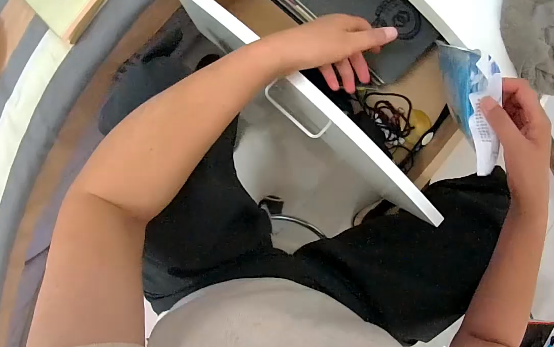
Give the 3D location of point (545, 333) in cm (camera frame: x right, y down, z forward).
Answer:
(77.0, 46.8, 55.9)

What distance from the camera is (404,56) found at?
0.385 meters

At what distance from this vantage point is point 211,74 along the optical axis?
256 millimetres

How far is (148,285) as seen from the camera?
36.7 centimetres

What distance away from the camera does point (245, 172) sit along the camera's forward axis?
0.774 metres

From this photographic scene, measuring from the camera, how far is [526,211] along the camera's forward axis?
22.2cm

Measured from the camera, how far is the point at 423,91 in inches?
17.84

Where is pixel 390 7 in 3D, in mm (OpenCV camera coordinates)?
(151, -237, 372)

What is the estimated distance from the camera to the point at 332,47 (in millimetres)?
268

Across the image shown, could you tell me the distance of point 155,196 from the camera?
0.266m

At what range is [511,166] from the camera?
22.0cm

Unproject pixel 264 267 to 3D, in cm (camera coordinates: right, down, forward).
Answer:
(-2.3, 15.0, 48.3)
